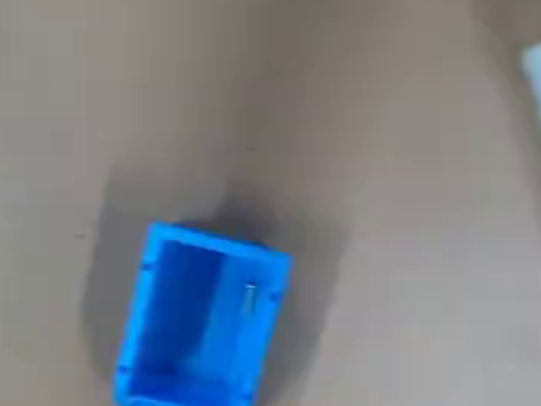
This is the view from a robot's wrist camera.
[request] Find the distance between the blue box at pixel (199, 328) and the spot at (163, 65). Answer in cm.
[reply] Approximately 23.9 cm.
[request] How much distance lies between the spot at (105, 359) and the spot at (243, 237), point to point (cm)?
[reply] It comes to 17.4 cm.
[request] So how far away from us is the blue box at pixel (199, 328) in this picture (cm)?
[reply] Close to 54.8 cm.
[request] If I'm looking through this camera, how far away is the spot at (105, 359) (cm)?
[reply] Roughly 55.3 cm from the viewpoint.
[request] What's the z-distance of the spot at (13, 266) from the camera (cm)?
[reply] It's about 53.9 cm away.
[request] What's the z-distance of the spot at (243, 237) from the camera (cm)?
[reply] That's 54.5 cm.
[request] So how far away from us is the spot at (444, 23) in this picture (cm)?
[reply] The spot at (444, 23) sits about 53.2 cm away.
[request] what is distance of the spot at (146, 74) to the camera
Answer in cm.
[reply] Depth: 52.5 cm.
